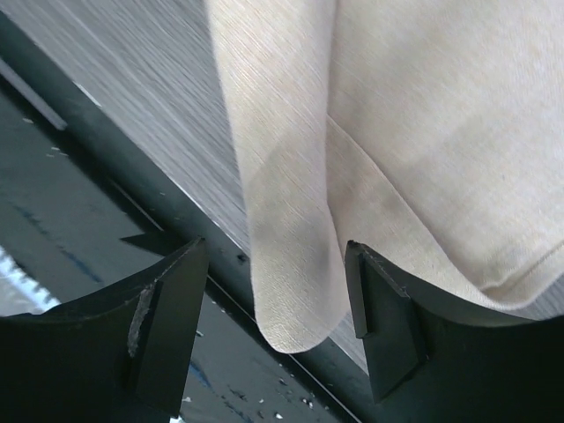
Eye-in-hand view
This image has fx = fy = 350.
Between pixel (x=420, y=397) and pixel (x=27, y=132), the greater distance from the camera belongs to pixel (x=27, y=132).
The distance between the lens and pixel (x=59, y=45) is 19 cm.
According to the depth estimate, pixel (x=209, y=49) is 17 cm from the camera.
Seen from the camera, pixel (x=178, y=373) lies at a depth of 11 cm.
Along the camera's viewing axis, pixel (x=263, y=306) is 17 cm out.
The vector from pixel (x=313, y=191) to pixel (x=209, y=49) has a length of 9 cm.
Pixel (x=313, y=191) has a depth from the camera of 15 cm.
